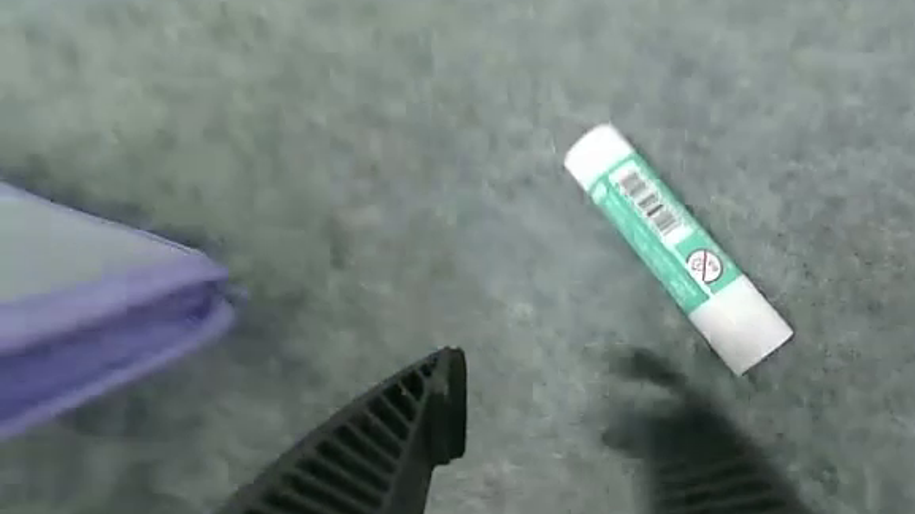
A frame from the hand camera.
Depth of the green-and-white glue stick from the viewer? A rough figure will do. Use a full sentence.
In camera coordinates, the green-and-white glue stick has a depth of 8 inches.
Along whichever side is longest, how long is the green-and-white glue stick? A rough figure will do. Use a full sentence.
From one end to the other, the green-and-white glue stick is roughly 3 inches.
